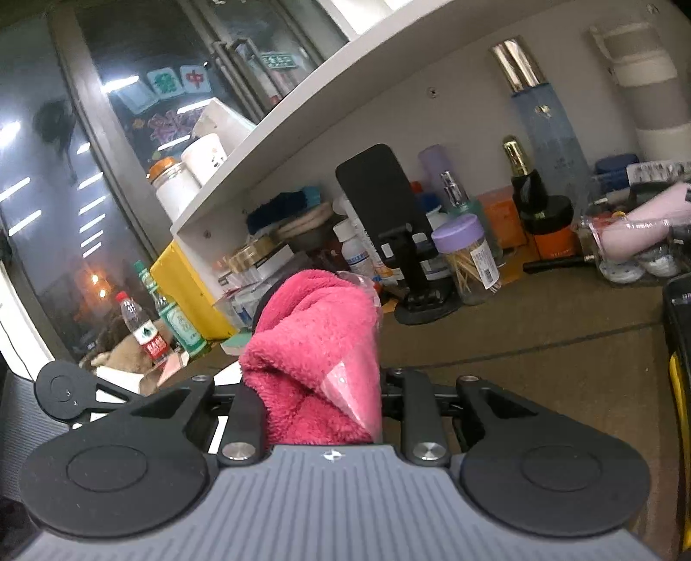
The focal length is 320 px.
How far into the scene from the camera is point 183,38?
1199 millimetres

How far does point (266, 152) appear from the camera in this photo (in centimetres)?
34.0

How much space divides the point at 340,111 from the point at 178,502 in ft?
1.272

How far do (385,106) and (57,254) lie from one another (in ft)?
3.664

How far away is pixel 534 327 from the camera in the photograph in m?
0.197

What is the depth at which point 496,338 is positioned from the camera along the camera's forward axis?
214 millimetres

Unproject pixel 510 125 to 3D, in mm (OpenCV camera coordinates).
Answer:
(194, -172, 286)

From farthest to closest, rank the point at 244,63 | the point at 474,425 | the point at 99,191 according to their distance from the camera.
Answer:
the point at 244,63 > the point at 99,191 > the point at 474,425

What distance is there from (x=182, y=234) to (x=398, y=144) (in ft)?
1.249

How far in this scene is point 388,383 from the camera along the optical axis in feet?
0.321

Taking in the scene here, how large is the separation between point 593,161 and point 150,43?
181.0cm

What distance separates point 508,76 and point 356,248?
287 mm

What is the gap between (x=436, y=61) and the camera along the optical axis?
291mm

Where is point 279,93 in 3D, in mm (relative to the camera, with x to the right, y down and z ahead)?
(-296, -1018, 1508)

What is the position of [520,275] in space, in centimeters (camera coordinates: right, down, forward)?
(16.9, -0.6, 25.9)

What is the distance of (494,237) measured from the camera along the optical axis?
12.43 inches

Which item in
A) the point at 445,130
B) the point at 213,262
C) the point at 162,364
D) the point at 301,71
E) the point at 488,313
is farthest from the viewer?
the point at 301,71

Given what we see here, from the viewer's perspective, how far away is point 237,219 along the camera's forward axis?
0.590m

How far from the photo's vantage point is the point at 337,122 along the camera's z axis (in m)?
0.411

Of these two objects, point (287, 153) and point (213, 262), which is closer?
point (287, 153)

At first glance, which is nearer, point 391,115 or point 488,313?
point 488,313

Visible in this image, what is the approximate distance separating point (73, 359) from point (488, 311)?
1.164 m

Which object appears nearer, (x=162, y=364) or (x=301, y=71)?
(x=162, y=364)
